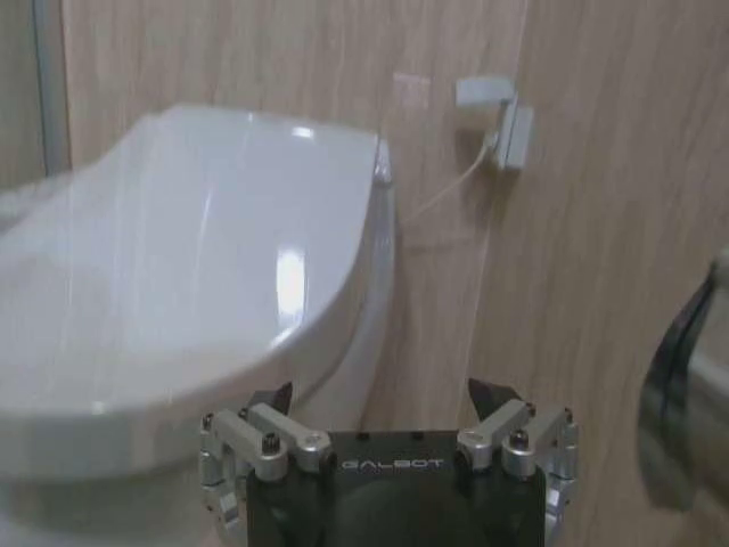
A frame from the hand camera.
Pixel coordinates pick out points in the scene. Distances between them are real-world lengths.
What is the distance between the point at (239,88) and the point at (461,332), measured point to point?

about 63.7 cm

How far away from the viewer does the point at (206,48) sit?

about 80.4 cm

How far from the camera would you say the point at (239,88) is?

about 81.1 cm

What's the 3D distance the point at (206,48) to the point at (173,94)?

about 10.9 cm

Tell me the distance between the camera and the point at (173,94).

about 82.6 cm

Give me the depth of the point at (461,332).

about 83.3 cm

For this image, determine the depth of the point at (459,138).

about 78.5 cm

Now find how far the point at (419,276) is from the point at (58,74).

about 87.9 cm

